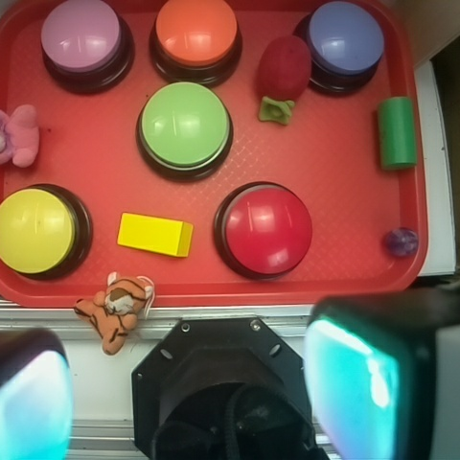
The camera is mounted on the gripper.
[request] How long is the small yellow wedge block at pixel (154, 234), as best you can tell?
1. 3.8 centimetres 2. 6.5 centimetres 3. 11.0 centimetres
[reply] 2
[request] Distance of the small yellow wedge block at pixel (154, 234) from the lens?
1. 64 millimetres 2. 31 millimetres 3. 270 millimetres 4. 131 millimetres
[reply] 3
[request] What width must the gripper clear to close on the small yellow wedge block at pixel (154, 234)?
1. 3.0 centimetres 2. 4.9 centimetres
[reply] 1
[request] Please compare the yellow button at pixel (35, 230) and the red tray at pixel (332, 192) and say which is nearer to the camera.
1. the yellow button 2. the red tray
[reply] 1
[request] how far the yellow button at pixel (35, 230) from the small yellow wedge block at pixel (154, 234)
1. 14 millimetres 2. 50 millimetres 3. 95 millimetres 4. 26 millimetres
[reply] 3
